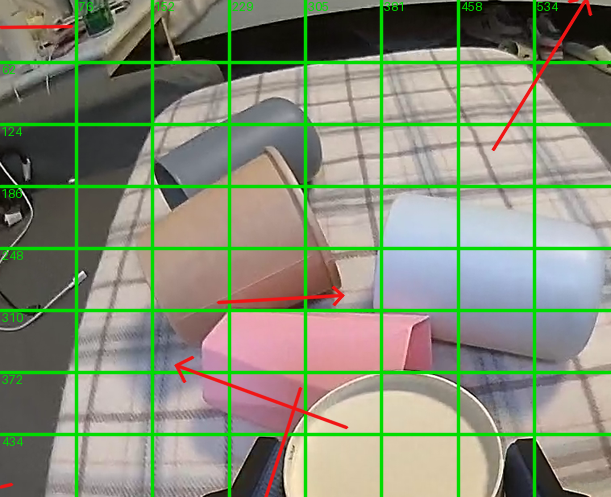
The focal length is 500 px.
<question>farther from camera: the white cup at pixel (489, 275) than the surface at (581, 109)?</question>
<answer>no</answer>
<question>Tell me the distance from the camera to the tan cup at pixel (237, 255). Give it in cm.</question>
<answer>Approximately 23.9 centimetres.</answer>
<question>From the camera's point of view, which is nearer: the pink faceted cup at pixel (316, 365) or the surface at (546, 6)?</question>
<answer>The pink faceted cup at pixel (316, 365) is the nearer one.</answer>
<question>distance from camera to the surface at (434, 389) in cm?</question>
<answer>Depth: 11.5 centimetres.</answer>
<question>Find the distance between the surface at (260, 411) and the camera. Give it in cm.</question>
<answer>The depth is 20.5 centimetres.</answer>
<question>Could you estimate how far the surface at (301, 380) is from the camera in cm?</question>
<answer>It's 19.2 centimetres away.</answer>
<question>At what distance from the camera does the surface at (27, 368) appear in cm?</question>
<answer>The depth is 58.1 centimetres.</answer>
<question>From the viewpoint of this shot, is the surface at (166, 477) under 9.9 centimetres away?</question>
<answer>no</answer>
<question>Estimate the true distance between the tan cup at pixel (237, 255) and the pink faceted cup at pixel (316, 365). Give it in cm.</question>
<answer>Looks like 7.3 centimetres.</answer>
